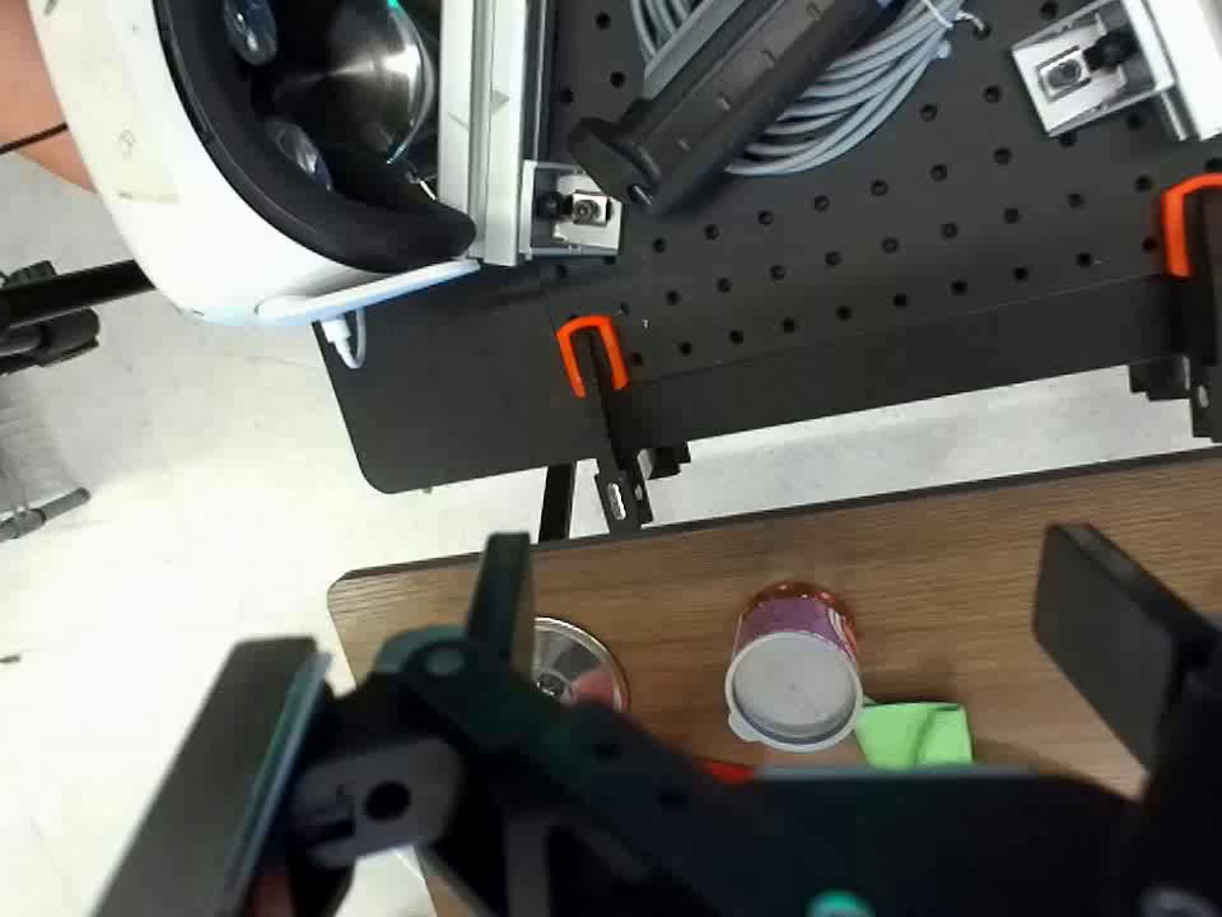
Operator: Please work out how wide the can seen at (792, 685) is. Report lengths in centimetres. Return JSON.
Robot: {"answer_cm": 6.1}
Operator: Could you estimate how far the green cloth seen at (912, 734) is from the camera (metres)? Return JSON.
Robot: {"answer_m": 0.499}
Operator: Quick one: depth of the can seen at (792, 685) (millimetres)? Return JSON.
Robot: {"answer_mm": 458}
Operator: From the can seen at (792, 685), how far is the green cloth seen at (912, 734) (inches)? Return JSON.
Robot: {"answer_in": 3.5}
